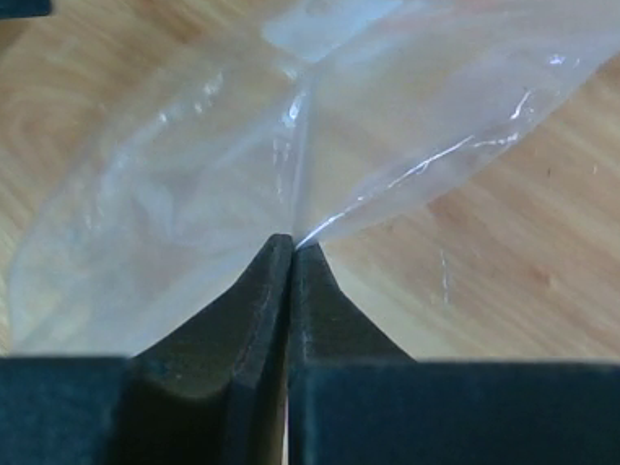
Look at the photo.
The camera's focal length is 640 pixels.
Input: Which one is deeper in the image, the spot at 580,273 or the spot at 362,389?
a. the spot at 580,273
b. the spot at 362,389
Output: a
Input: closer one? the spot at 186,189 / the spot at 537,262
a. the spot at 537,262
b. the spot at 186,189
Output: a
Input: What's the depth to the spot at 386,246?
a. 30.4 cm
b. 44.7 cm
c. 65.9 cm
d. 20.6 cm
Output: a
Input: How far are the spot at 433,181 and the spot at 386,246 from each other?
a. 3.8 cm
b. 2.4 cm
Output: a
Input: dist the spot at 537,262 to the spot at 362,389?
a. 27.0 cm
b. 46.0 cm
Output: a
Input: Along the viewing direction, how far away is the spot at 404,303?
a. 98.0 cm
b. 178.5 cm
c. 29.5 cm
d. 53.8 cm
Output: c
Input: Any idea how far the spot at 580,273 is from the spot at 186,189?
a. 19.7 cm
b. 13.7 cm
Output: a
